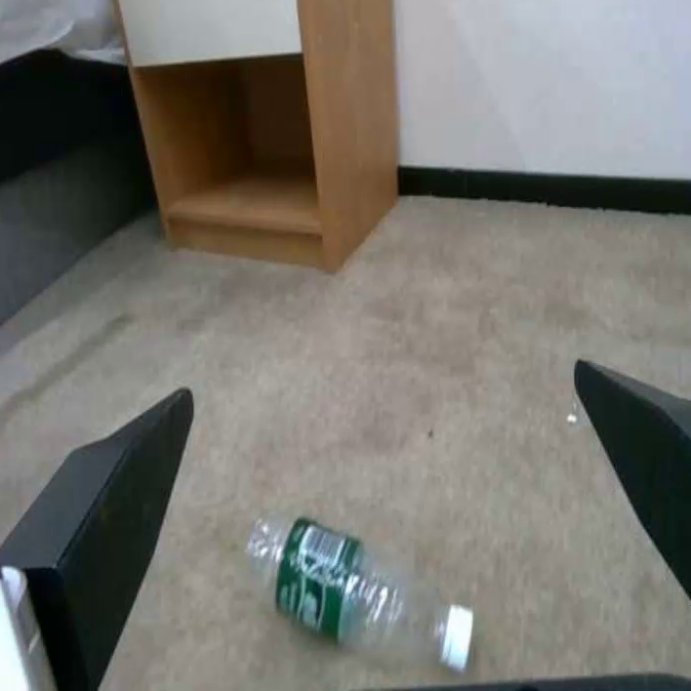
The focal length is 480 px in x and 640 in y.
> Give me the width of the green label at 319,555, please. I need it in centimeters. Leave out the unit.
5.2
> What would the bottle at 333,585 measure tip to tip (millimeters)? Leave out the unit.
176
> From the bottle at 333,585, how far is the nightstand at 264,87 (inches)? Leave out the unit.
38.2
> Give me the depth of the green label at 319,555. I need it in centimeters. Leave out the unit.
36.5
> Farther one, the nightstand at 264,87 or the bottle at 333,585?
nightstand
